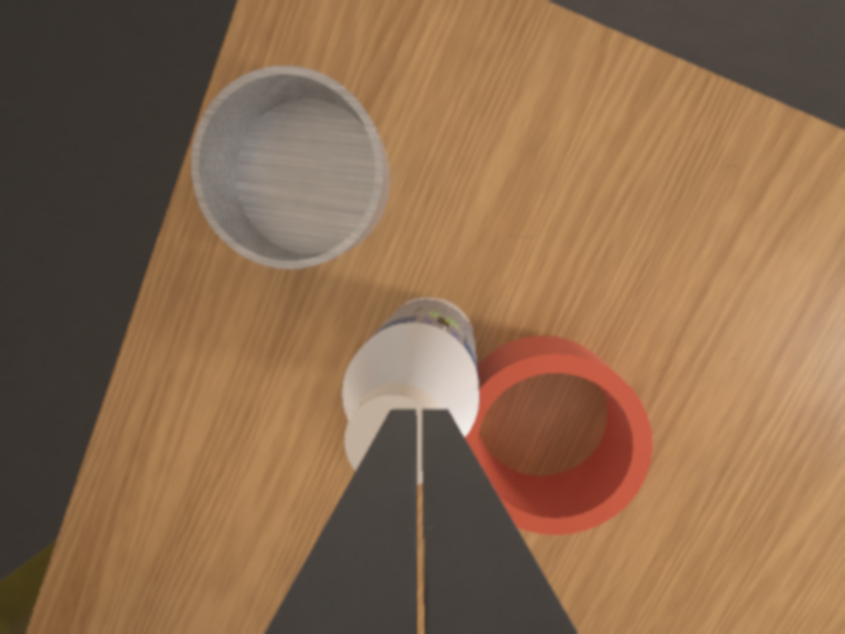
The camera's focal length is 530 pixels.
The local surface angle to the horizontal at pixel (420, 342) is 66 degrees.
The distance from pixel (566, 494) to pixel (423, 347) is 15.1 cm.
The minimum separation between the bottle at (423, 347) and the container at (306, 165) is 4.0 cm.
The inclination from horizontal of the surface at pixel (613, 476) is 90 degrees.
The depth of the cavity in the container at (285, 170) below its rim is 3.7 cm.
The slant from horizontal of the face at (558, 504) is 90 degrees.
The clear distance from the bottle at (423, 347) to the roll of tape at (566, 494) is 0.5 cm.
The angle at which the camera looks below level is 80 degrees.
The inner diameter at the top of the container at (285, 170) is 8.9 cm.
